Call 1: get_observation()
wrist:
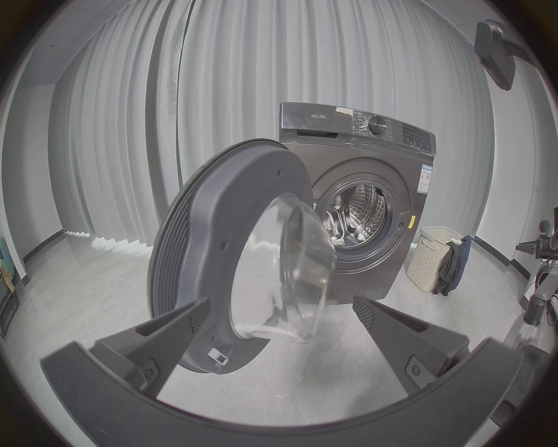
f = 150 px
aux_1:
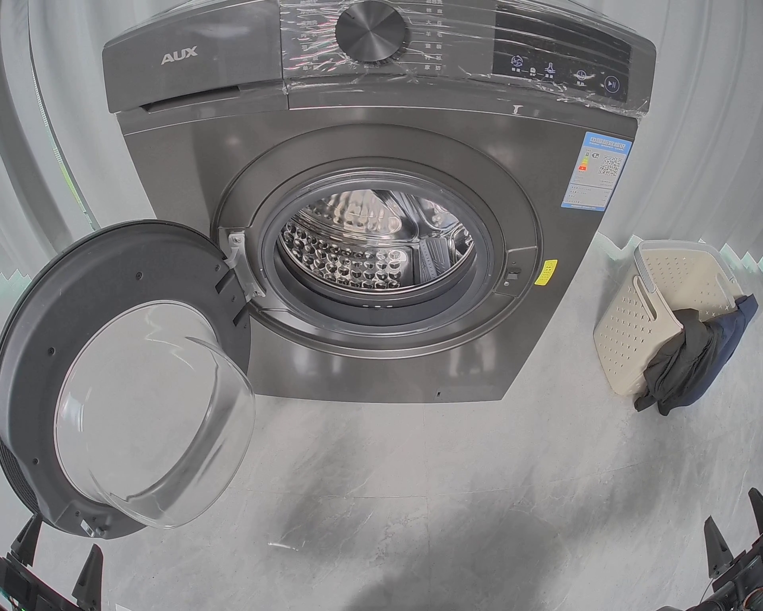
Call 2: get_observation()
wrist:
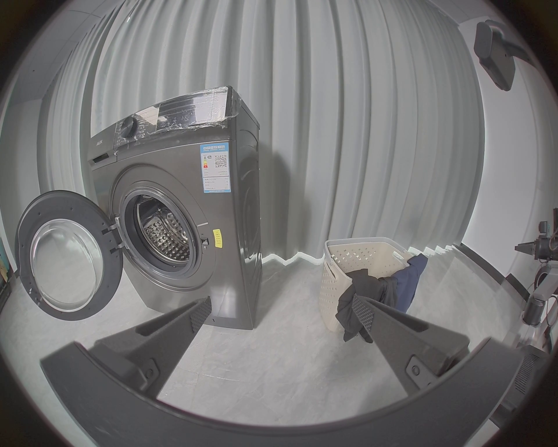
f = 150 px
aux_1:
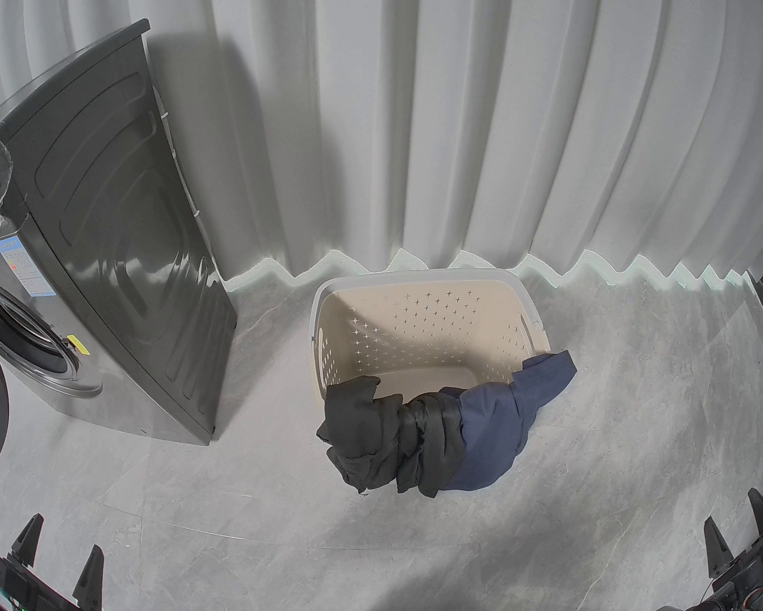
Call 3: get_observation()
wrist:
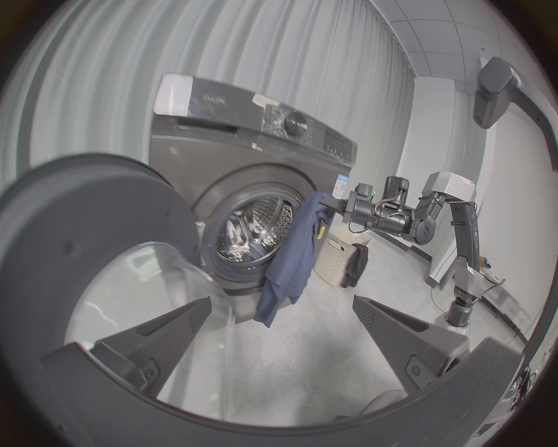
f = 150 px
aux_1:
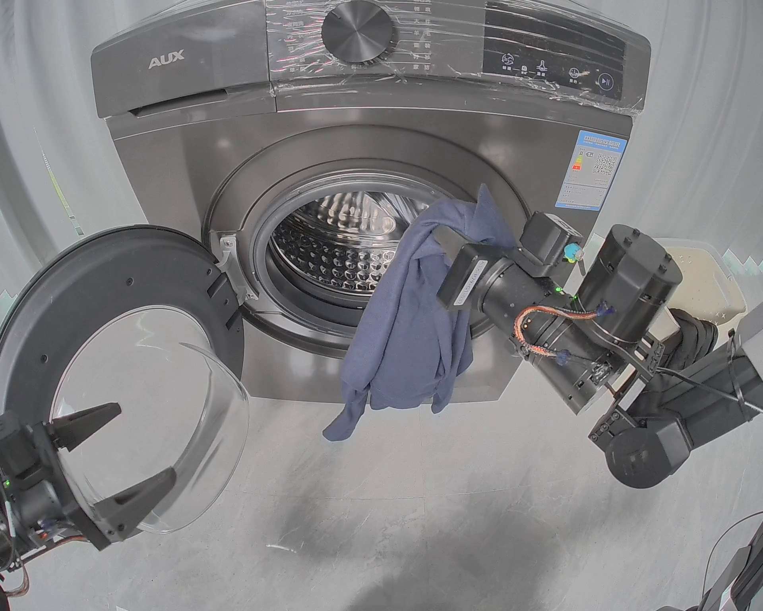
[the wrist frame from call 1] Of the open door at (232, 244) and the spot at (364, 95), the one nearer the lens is the open door at (232, 244).
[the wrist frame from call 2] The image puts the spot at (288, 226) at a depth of 37.3 inches.
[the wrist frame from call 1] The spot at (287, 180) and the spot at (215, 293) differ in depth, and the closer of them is the spot at (215, 293).
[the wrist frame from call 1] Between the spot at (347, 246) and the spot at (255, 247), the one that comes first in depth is the spot at (255, 247).
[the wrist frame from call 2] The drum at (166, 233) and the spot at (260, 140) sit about 27.6 inches from each other.
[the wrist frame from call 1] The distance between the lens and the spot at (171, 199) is 39.5 inches.
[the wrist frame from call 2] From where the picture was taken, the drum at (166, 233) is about 26.0 inches away.
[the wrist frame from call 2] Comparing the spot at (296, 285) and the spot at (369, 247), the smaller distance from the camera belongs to the spot at (369, 247).
